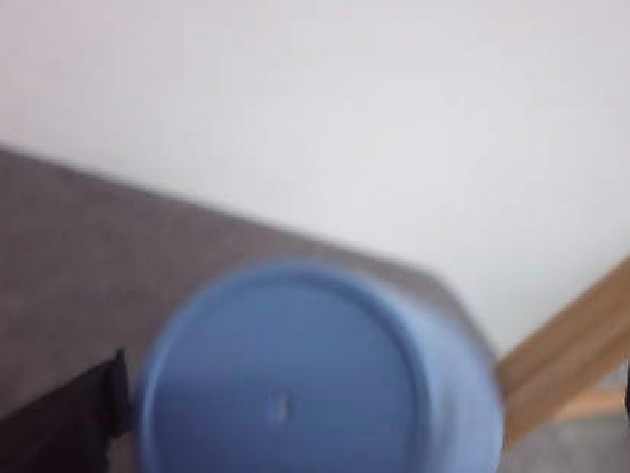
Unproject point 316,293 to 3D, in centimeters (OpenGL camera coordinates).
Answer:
(0.0, -1.0, -11.9)

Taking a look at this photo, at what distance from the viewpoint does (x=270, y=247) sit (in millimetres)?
731

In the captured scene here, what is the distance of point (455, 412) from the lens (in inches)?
5.05

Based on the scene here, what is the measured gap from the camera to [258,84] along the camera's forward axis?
23.84 inches

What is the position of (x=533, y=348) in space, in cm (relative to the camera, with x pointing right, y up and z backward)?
(7.1, -3.7, -22.3)

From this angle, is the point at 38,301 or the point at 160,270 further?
the point at 160,270

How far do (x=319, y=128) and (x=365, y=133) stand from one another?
0.190ft

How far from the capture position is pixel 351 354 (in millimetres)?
115

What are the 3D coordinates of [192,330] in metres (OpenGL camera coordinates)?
(-0.021, -0.016, -0.121)

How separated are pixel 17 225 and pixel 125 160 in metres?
0.133

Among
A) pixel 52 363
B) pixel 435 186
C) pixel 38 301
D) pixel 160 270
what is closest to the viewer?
pixel 52 363

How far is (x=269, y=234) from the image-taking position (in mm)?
749

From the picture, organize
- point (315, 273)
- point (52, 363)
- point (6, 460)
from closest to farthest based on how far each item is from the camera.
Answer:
1. point (6, 460)
2. point (315, 273)
3. point (52, 363)

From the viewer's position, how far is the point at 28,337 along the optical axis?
43.2 cm

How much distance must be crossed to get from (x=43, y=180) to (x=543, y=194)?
649 mm

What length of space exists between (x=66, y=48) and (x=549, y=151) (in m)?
0.595

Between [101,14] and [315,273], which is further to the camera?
[101,14]

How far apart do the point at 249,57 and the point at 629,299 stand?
17.30 inches

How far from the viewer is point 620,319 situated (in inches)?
8.00

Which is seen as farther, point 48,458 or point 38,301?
point 38,301

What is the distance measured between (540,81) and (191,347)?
71.9 centimetres

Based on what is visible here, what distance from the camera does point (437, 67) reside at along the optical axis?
679mm

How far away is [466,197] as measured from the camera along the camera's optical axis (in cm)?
86.6
